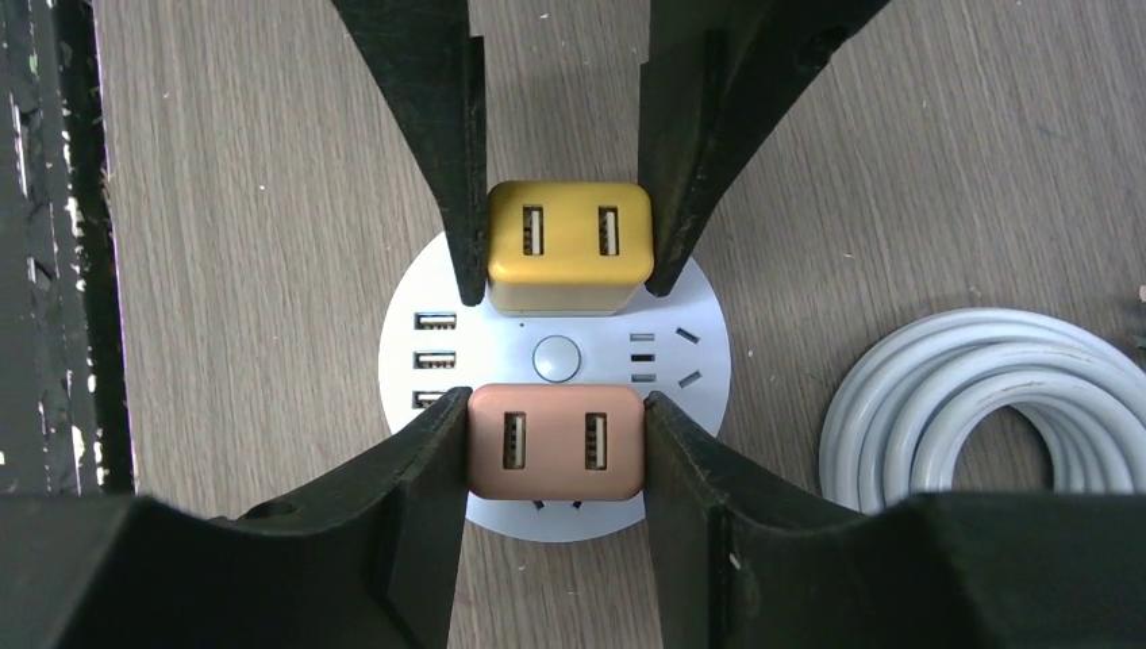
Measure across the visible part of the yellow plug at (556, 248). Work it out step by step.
True span ≈ 3.8 cm
Edges: (491, 248), (652, 248)
Span in the image = 652 - 491 = 161 px
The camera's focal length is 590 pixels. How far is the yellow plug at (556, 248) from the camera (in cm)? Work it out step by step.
Depth = focal length * true span / span in the image = 590 * 3.8 / 161 = 13.9 cm
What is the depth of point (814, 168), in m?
0.216
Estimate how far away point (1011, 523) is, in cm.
3.3
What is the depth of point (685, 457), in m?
0.097
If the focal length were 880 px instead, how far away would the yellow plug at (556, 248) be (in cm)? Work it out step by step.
Depth = focal length * true span / span in the image = 880 * 3.8 / 161 = 20.8 cm
